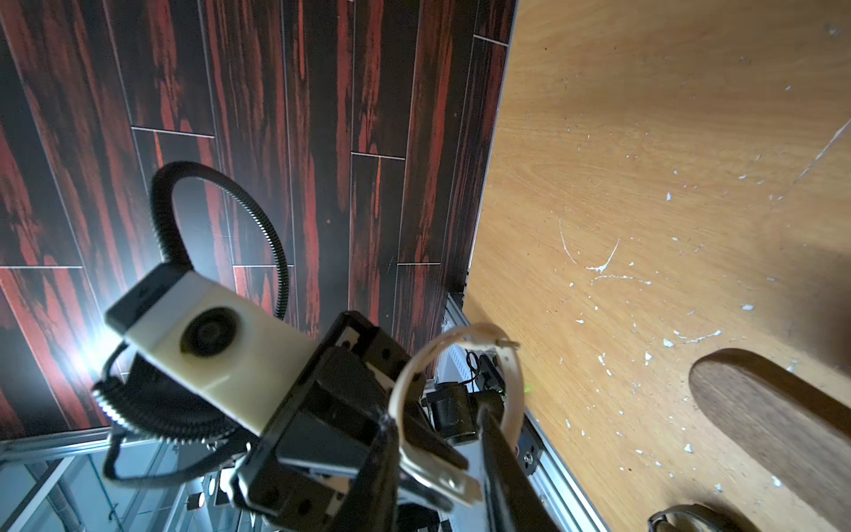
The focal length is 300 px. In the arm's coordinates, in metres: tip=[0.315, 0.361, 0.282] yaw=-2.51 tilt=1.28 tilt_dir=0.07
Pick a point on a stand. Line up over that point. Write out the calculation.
Stand: at (773, 415)
Spot straight below the gripper: (769, 376)
Offset right in the image ~ 0.001 m
Offset up in the image ~ -0.018 m
Image right, in the arm's axes = (cos(yaw), sin(yaw)) = (cos(-2.51), sin(-2.51)) = (-0.807, -0.590)
Image up, in the arm's axes = (-sin(yaw), cos(yaw)) = (0.590, -0.807)
Move = offset right * image right + offset up * image up = 0.001 * (-0.807, -0.590) + (-0.018) * (0.590, -0.807) = (-0.011, 0.014) m
Goal = tip + move = (0.315, 0.361) + (-0.011, 0.014) = (0.304, 0.375) m
Distance to move = sqrt((-0.011)**2 + 0.014**2) = 0.018 m
Lined up before the move (within 0.02 m)? 0.018 < 0.02, so yes
